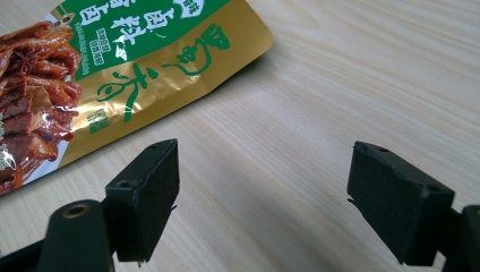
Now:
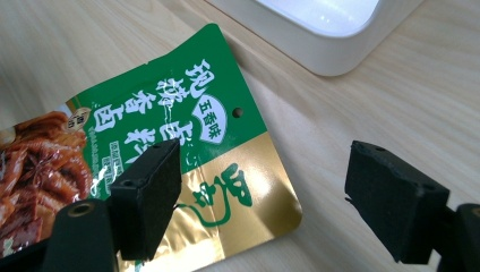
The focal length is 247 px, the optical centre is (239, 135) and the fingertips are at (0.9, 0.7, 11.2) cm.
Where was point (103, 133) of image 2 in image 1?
[89, 25]
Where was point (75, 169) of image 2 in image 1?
[63, 55]
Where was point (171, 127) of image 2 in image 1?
[154, 14]
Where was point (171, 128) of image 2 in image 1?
[154, 15]
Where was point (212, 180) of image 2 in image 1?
[193, 43]
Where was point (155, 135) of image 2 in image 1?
[140, 20]
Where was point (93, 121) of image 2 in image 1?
[79, 18]
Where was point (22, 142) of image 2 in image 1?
[7, 45]
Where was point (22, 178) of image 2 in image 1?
[9, 69]
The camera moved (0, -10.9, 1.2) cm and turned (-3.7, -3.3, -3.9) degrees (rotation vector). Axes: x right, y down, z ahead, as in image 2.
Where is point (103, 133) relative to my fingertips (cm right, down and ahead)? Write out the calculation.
Same point in image 1: (89, 25)
Lens distortion: small
With the camera's turn undone = (89, 25) rotated by (3.7, 3.3, 3.9) degrees = (112, 0)
Disparity in y = 0 - 133 = -133 px
Pixels from centre = 0 - 135 = -135 px
Depth = (focal length · move down - pixels from centre · move ahead) / disparity = (247 · (-10.9) - (-135) · 1.2) / (-133) = (-2692.3 - (-162)) / (-133) = -2530.3 / (-133) = 19.0 cm
Right of the camera = (x - centre x) · depth / focal length = (103 - 239) · 19.0 / 247 = -10.5 cm
Down from the camera = (y - centre y) · depth / focal length = (133 - 135) · 19.0 / 247 = -0.2 cm
Offset = (right, down, depth) - fingertips = (-10.5, -0.2, 19.0) - (0.9, 0.7, 11.2) = (-11.4, -0.9, 7.8) cm
If I closed now, would that point be between the fingertips? no
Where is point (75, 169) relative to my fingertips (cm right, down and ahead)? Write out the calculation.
Same point in image 1: (63, 55)
Lens distortion: small
With the camera's turn undone = (63, 55) rotated by (3.7, 3.3, 3.9) degrees = (86, 29)
Disparity in y = 29 - 169 = -140 px
Pixels from centre = 29 - 135 = -106 px
Depth = (focal length · move down - pixels from centre · move ahead) / disparity = (247 · (-10.9) - (-106) · 1.2) / (-140) = (-2692.3 - (-127.2)) / (-140) = -2565.1 / (-140) = 18.3 cm
Right of the camera ≈ -12.3 cm
Down from the camera ≈ 2.5 cm
Offset = (right, down, depth) - fingertips = (-12.3, 2.5, 18.3) - (0.9, 0.7, 11.2) = (-13.2, 1.8, 7.1) cm
If I closed now, would that point be between the fingertips? no
